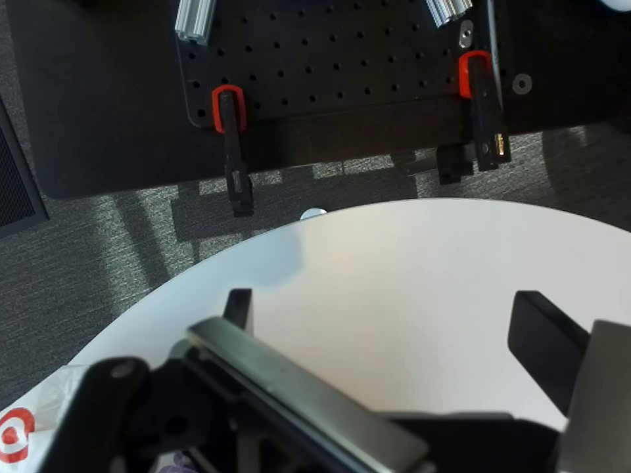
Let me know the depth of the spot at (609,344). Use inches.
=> 4.5 in.
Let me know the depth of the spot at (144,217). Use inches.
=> 46.1 in.
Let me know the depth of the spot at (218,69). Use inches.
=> 18.0 in.
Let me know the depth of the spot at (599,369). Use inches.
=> 4.1 in.
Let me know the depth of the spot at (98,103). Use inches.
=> 18.2 in.
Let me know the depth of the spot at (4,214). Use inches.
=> 45.2 in.
